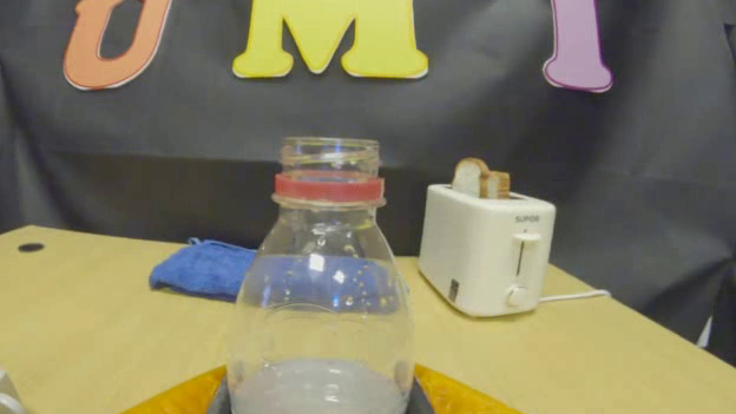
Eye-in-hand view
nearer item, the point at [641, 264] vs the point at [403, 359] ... the point at [403, 359]
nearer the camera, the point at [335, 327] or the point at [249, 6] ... the point at [335, 327]
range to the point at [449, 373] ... 33.2 cm
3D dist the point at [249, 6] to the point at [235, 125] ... 29.0 cm
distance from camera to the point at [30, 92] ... 67.1 cm
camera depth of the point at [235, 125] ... 65.9 cm
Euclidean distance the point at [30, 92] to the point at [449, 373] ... 118.0 cm
